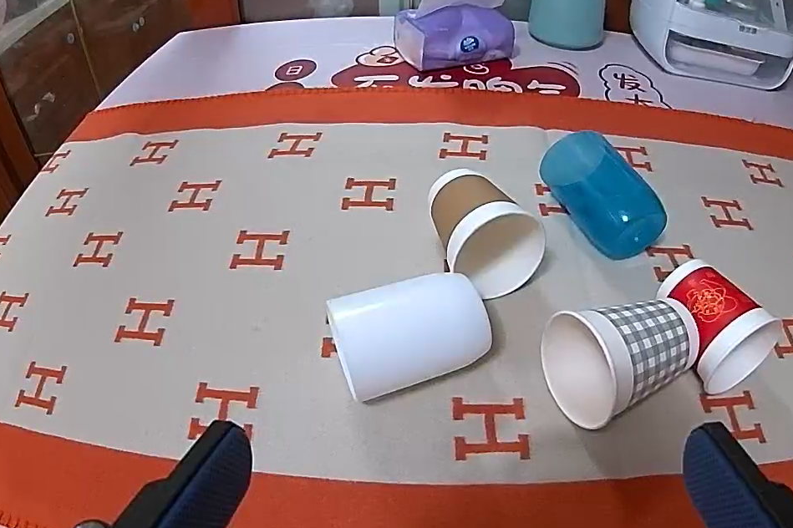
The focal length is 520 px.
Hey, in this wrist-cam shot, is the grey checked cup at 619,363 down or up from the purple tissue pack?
down

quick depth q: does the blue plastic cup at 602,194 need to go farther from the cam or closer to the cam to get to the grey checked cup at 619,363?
closer

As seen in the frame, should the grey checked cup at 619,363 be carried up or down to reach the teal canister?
up

